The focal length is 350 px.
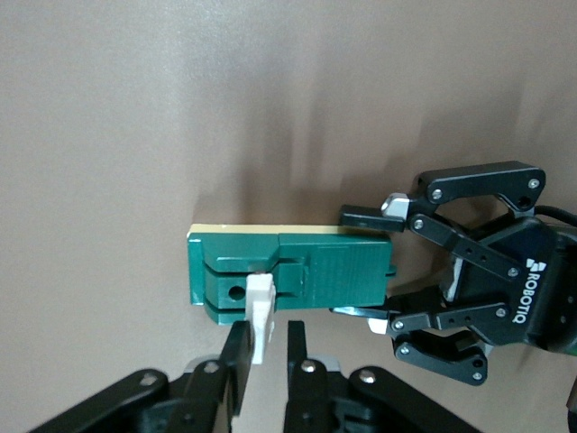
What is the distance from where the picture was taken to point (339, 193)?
220mm

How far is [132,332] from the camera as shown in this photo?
9.39 inches

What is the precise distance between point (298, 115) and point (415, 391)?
0.151m

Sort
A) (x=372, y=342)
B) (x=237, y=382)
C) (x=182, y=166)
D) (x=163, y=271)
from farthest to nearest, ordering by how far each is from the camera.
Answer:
(x=372, y=342) > (x=163, y=271) > (x=182, y=166) > (x=237, y=382)

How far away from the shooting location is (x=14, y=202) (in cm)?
20.2

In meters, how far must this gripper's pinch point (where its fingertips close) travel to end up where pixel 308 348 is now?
0.105

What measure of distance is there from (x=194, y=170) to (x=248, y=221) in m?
0.045

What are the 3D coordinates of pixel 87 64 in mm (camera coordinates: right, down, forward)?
(-107, -81, 182)

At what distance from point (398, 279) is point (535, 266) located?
0.266 feet

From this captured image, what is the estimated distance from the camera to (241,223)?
21.9 cm

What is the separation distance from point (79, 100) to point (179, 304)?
5.38 inches

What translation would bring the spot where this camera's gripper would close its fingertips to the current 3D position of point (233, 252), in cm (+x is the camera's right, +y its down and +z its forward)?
(-2.0, -4.2, 2.0)

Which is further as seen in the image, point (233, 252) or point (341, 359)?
point (341, 359)

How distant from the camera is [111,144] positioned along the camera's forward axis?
0.197 meters

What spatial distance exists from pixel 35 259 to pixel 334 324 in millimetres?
201

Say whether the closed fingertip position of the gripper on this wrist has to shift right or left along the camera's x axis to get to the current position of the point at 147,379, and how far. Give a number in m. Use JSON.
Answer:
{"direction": "left", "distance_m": 0.035}

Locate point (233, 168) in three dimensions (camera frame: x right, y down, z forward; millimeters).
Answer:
(-34, -30, 208)

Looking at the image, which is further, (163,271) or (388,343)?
(388,343)

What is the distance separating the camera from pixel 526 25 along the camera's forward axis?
19.7 centimetres

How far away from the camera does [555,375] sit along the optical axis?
0.962 ft

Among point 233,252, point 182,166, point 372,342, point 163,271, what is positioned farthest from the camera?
point 372,342

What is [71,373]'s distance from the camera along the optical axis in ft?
0.804

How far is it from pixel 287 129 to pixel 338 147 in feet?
0.108

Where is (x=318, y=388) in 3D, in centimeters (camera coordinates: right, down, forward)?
(0.8, 5.2, 10.5)

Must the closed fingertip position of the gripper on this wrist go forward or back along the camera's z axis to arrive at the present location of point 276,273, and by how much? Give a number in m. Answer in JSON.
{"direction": "forward", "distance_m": 0.030}

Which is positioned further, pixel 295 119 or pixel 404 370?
pixel 404 370

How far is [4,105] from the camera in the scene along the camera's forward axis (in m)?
0.185
